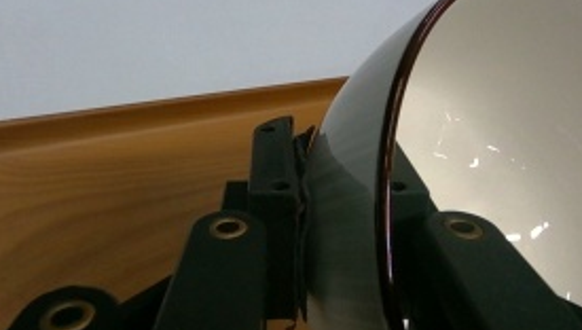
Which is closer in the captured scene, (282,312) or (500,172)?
(282,312)

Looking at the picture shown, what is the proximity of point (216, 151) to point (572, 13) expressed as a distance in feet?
0.503

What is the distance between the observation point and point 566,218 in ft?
0.578

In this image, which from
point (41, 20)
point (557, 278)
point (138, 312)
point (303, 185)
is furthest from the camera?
point (41, 20)

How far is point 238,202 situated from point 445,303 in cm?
4.3

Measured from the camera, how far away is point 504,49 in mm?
156

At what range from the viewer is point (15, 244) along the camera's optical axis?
16.4 centimetres

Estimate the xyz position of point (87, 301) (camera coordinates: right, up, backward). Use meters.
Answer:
(-0.028, -0.018, -0.062)

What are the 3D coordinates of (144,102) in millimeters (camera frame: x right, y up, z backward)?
(-67, 29, -208)

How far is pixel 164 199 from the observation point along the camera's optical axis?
0.653 ft

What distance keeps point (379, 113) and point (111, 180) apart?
14.3cm

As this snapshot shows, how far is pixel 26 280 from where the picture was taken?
0.525ft

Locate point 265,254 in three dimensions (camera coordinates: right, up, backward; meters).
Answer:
(-0.004, -0.013, -0.068)

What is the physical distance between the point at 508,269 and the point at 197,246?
0.044 m

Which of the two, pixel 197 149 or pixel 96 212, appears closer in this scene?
pixel 96 212

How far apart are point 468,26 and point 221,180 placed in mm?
126

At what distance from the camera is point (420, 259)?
74 millimetres

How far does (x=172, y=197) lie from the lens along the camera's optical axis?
0.661 ft

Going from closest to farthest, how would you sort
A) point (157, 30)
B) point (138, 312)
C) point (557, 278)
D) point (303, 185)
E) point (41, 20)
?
point (138, 312)
point (303, 185)
point (557, 278)
point (41, 20)
point (157, 30)

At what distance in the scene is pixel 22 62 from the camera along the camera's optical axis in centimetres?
20.5

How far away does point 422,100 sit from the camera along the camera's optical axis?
0.544 ft

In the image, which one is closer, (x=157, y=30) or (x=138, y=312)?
(x=138, y=312)

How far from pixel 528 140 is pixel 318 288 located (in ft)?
0.412
